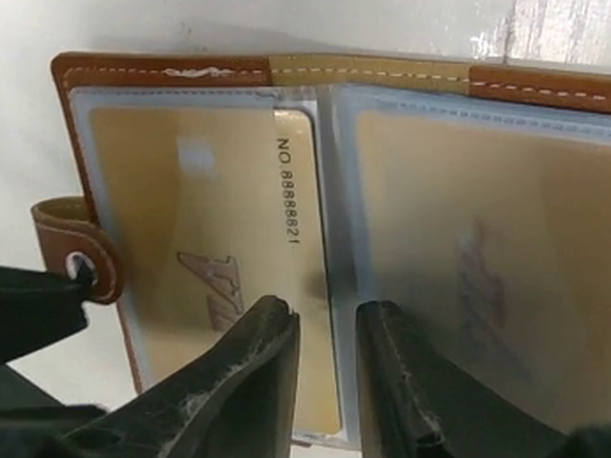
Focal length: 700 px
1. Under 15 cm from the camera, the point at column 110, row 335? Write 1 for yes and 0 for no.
0
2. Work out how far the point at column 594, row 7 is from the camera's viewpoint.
10.5 cm
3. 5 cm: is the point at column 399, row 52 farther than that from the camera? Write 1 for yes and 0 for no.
1
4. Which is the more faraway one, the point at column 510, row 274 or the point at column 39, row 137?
The point at column 39, row 137
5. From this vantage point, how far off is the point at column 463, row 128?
11.5 cm
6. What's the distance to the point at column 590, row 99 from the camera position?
10.5 cm
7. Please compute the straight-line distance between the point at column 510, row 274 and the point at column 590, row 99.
3.3 cm
